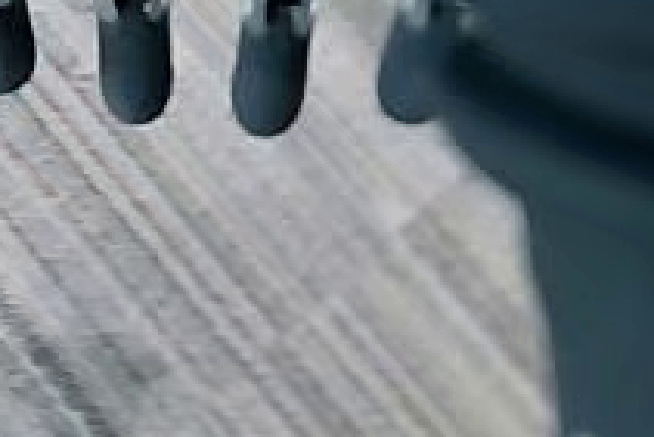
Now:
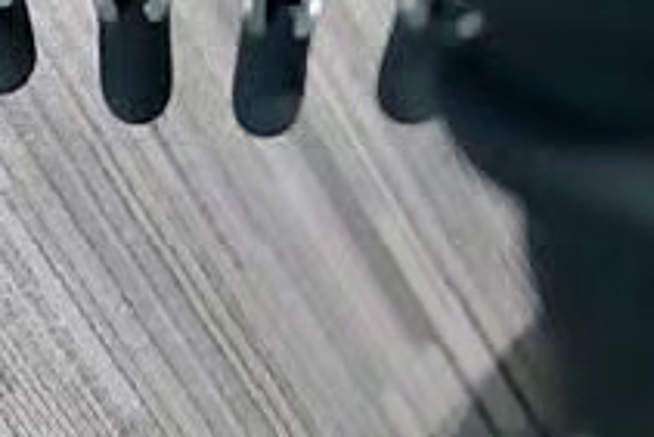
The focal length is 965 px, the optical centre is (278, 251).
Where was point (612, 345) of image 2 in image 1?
on the gripper
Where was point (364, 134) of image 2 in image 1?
out of view
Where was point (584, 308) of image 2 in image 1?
on the gripper
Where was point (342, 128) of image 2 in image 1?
out of view
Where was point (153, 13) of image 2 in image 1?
on the gripper
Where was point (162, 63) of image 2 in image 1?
on the gripper
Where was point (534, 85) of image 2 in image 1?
on the gripper
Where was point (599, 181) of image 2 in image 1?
on the gripper
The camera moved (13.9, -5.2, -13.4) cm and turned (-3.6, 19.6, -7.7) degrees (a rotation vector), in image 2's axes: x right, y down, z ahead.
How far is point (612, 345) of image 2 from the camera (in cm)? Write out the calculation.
In image 1: it moves with the camera, so can't triangulate
Depth by eye ~ 6.8 cm
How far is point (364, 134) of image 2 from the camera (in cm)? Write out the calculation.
In image 1: out of view, so can't triangulate
Depth by eye ~ 82.4 cm
